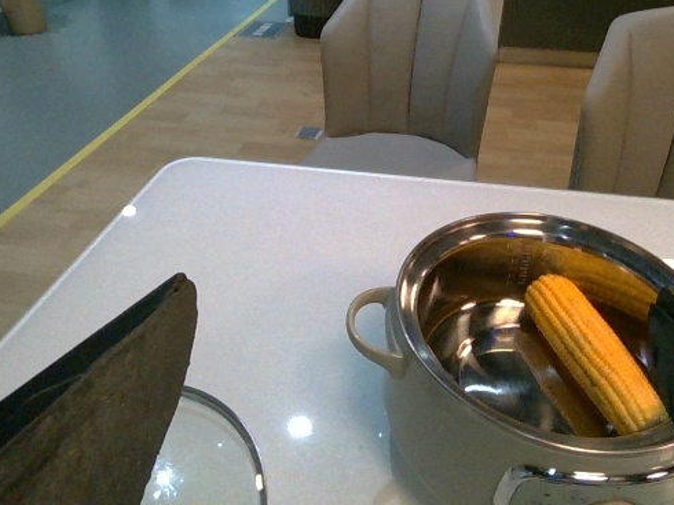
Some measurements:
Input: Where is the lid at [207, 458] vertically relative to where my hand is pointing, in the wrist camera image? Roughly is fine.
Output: Down 35 centimetres.
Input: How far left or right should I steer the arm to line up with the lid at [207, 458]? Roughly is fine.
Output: Left 14 centimetres.
